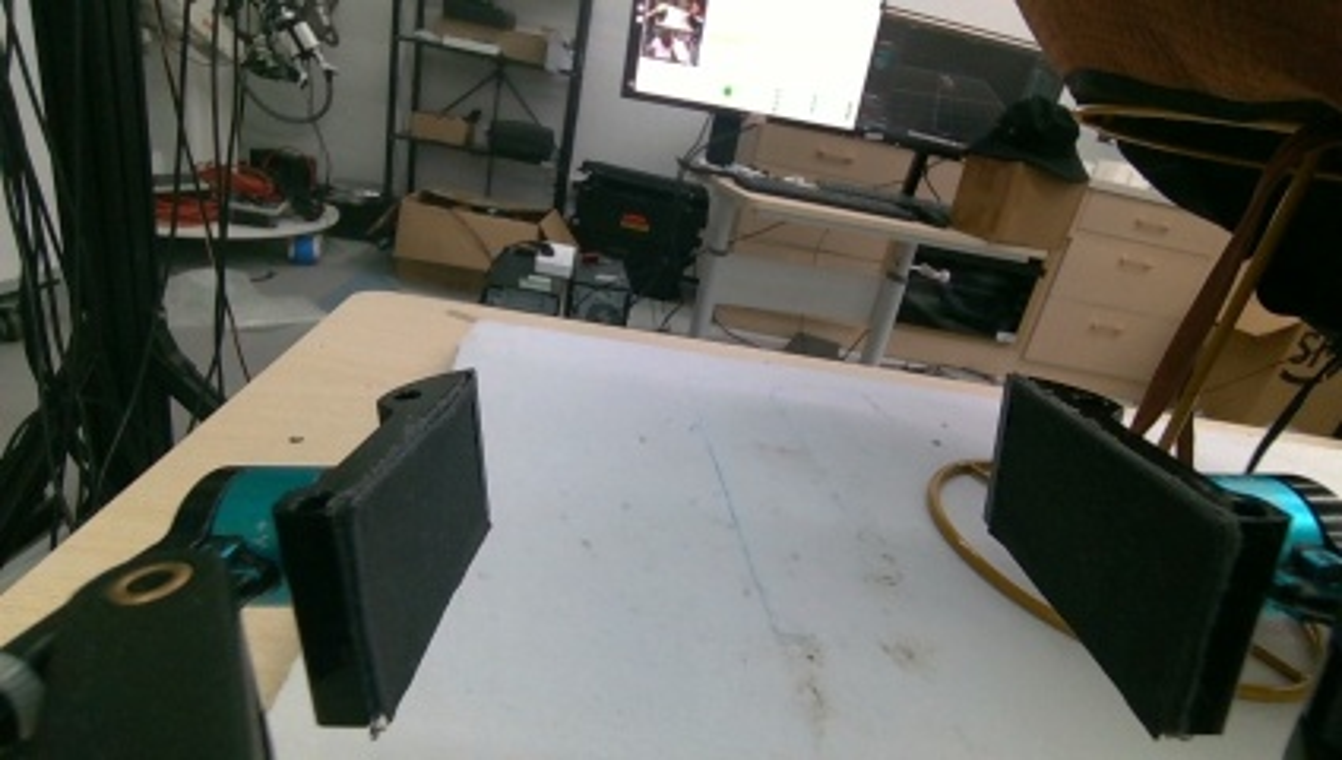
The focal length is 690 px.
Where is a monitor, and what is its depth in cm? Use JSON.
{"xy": [732, 58], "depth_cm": 169.1}
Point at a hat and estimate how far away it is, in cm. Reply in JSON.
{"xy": [1036, 131], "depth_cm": 159.4}
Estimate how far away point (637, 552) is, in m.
0.246
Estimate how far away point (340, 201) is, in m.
2.868
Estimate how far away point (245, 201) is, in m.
2.547
